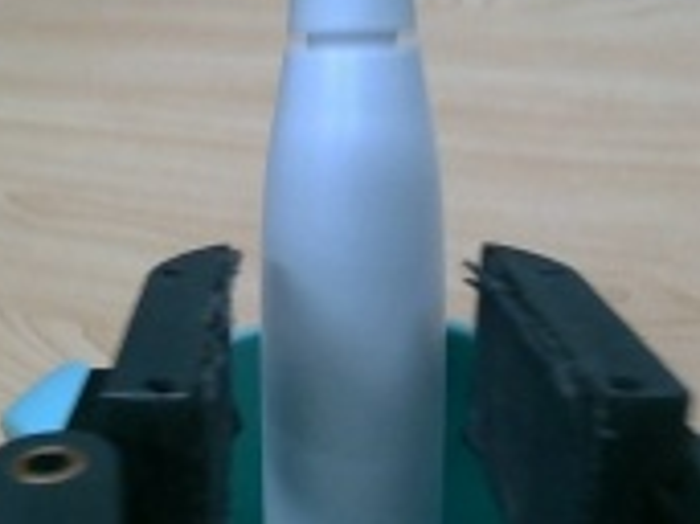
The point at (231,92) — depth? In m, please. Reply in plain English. The point at (231,92) sits 0.375 meters from the camera.
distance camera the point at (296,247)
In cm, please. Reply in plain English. The point at (296,247) is at a depth of 9.4 centimeters.
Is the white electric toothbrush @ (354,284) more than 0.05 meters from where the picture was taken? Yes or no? yes
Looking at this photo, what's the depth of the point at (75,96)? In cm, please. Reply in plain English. The point at (75,96) sits 38.9 centimeters from the camera.
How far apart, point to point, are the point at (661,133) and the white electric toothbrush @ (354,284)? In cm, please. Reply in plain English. In the real scene, the point at (661,133) and the white electric toothbrush @ (354,284) are separated by 25.7 centimeters, point to point.
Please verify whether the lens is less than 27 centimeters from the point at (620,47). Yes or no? no
